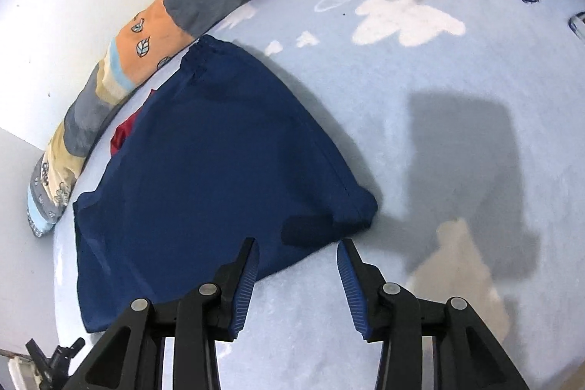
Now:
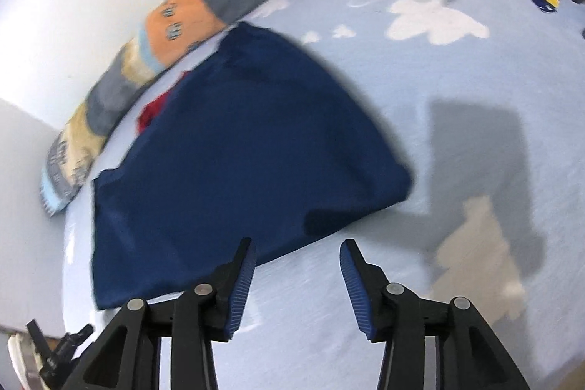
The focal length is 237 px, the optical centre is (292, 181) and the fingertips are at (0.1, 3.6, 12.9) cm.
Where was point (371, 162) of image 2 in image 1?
[331, 186]
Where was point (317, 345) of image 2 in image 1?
[288, 374]
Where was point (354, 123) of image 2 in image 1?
[312, 143]
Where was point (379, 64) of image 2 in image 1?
[344, 72]
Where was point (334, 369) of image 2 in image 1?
out of view
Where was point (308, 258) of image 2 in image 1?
[271, 290]
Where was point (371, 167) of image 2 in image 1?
[335, 191]
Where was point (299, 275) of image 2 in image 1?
[264, 306]
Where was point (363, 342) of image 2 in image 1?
[337, 367]
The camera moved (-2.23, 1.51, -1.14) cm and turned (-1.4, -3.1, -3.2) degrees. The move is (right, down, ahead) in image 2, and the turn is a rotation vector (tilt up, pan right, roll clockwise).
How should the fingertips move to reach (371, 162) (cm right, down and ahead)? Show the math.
In image 1: (331, 186)
Lens distortion: too large to triangulate
Depth ≈ 15.6 cm
Right of the camera ≈ 5.5 cm
Down from the camera ≈ -1.3 cm
Offset = (right, down, depth) - fingertips = (5.5, -1.3, 15.6) - (0.1, 3.6, 12.9) = (5.4, -4.9, 2.7) cm
Between the fingers? no
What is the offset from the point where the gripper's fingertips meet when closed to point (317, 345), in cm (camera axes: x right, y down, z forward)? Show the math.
In image 1: (288, 374)
Lens distortion: too large to triangulate
Depth ≈ 14.5 cm
Right of the camera ≈ 1.9 cm
Down from the camera ≈ 12.2 cm
Offset = (right, down, depth) - fingertips = (1.9, 12.2, 14.5) - (0.1, 3.6, 12.9) = (1.8, 8.6, 1.6) cm
Between the fingers? no
